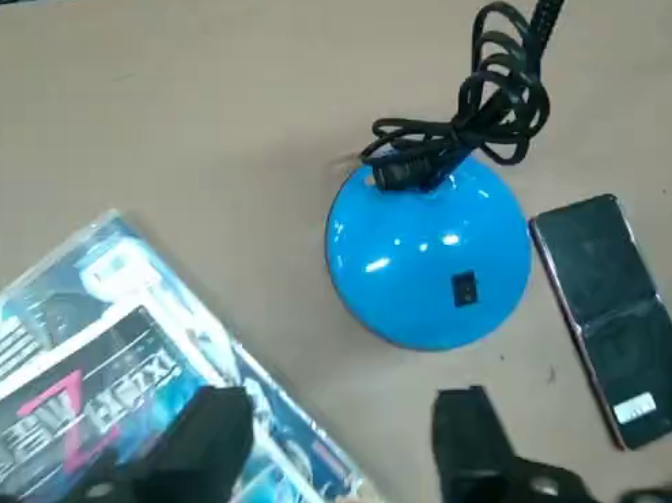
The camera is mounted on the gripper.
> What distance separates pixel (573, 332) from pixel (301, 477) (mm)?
202
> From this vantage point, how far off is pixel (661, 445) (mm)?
342
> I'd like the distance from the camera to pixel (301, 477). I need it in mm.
302
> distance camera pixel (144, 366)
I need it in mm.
300
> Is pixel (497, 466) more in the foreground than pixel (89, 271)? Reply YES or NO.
YES
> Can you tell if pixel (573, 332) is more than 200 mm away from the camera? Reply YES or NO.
YES
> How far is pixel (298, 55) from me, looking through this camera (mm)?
370
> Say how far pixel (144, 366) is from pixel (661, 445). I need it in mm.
337
